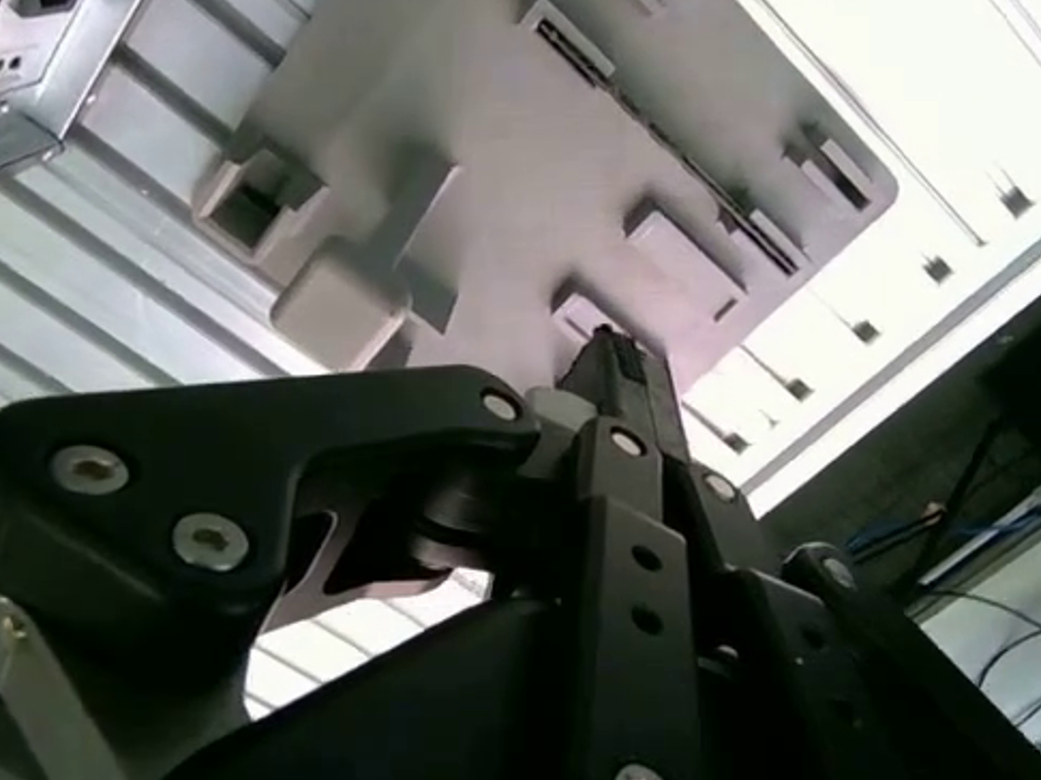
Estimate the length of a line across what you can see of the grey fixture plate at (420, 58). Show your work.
True size ≈ 21.7 cm
Edges: (319, 9), (779, 304)
Size in the image = √((779 − 319)² + (304 − 9)²) = 546 px
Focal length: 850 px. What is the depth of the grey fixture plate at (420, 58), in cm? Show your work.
Distance = focal length × true size ÷ size in the image = 850 × 21.7 ÷ 546 = 33.8 cm
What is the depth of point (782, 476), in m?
0.424
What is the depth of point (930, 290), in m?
0.371
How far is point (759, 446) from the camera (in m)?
0.416
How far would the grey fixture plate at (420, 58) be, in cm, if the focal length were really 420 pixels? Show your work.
Distance = focal length × true size ÷ size in the image = 420 × 21.7 ÷ 546 = 16.7 cm
